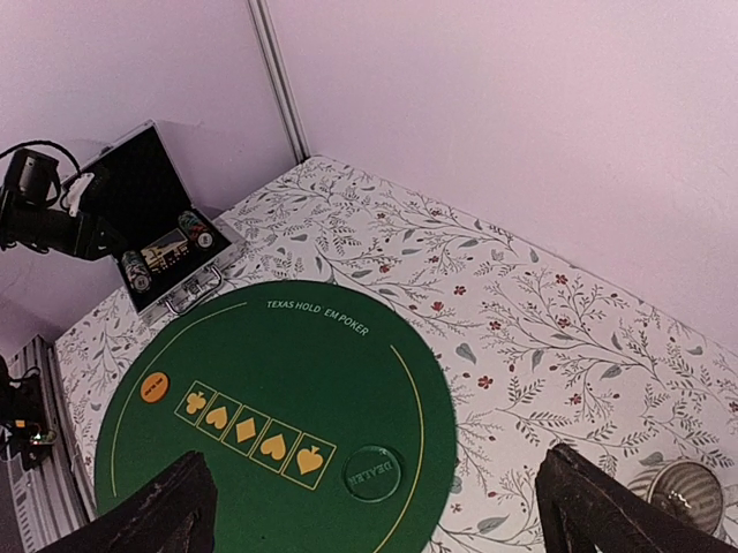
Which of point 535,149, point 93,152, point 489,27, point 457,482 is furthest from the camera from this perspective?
point 93,152

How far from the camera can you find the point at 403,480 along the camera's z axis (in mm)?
359

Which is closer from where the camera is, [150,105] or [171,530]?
[171,530]

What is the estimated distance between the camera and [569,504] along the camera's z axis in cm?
7.8

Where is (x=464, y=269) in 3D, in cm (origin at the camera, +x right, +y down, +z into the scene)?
(13.2, -0.7, 54.8)

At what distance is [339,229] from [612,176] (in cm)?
43.0

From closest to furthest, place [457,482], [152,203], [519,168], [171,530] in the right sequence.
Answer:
[171,530] < [457,482] < [519,168] < [152,203]

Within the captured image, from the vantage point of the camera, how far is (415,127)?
23.32 inches

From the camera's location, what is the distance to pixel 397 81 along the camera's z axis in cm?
55.5

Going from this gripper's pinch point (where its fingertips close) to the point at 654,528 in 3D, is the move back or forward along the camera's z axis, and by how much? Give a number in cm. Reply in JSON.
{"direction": "back", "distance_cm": 4.5}

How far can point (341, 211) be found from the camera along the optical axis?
69.2 cm

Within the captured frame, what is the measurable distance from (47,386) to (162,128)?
52.6 cm

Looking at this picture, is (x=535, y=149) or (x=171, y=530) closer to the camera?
(x=171, y=530)

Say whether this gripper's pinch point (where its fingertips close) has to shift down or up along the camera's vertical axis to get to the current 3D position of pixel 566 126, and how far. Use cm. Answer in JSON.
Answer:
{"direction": "up", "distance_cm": 22.7}

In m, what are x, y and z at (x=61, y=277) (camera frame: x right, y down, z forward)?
(-0.618, 0.006, 0.619)

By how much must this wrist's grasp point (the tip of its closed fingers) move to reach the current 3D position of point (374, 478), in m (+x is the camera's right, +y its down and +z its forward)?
(0.002, 0.154, 0.268)

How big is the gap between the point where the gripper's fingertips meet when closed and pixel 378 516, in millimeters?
306

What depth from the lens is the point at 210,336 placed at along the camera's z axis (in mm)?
536

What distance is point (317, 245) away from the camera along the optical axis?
0.640 metres

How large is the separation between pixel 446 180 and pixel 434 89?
0.156 meters

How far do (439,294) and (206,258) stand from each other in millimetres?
380

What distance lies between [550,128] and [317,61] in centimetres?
45.3

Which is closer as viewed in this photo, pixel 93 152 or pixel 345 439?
pixel 345 439

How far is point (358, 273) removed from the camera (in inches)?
22.76

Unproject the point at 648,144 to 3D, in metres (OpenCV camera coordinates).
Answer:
(0.297, -0.139, 0.332)

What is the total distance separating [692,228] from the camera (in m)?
0.339

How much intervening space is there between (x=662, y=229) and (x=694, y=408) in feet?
0.706
